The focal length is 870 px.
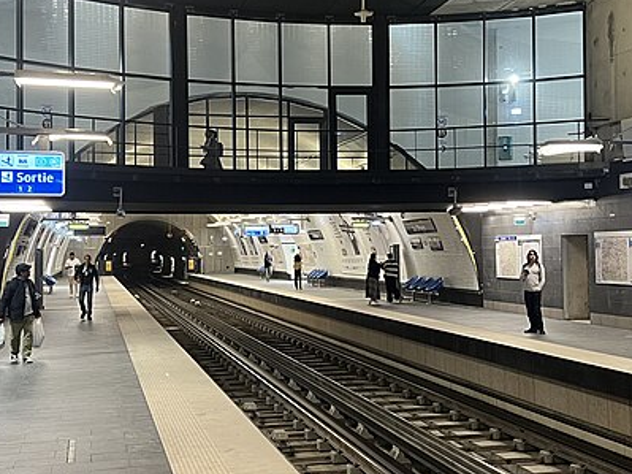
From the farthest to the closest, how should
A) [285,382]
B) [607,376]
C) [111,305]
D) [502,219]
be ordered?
[111,305]
[502,219]
[285,382]
[607,376]

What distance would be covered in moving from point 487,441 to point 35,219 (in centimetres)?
1780

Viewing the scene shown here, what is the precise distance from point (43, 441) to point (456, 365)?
7985 mm

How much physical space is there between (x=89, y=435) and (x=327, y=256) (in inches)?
1092

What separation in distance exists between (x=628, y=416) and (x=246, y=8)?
13288 mm

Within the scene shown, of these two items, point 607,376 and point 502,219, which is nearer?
point 607,376

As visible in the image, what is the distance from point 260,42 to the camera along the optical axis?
1995 centimetres

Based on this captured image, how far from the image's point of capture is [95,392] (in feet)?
35.8

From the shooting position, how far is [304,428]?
1070 centimetres

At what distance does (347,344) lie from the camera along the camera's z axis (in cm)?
2012

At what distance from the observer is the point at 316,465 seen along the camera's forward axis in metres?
8.84

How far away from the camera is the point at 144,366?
13403 millimetres

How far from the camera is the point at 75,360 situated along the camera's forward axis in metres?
14.4

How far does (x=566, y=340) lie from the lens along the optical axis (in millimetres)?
14824

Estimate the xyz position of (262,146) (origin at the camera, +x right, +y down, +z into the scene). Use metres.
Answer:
(-1.21, -2.06, 19.69)

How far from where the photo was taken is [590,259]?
1854 centimetres

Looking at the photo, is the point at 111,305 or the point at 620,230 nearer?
the point at 620,230

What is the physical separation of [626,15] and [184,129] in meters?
9.68

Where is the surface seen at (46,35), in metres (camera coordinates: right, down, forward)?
(-5.45, -4.08, 17.62)

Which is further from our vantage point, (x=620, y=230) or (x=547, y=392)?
(x=620, y=230)

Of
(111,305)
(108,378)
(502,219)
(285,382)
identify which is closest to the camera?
(108,378)

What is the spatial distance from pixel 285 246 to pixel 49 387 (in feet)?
99.5

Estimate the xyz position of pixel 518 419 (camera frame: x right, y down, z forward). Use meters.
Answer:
(2.51, 2.24, 10.72)
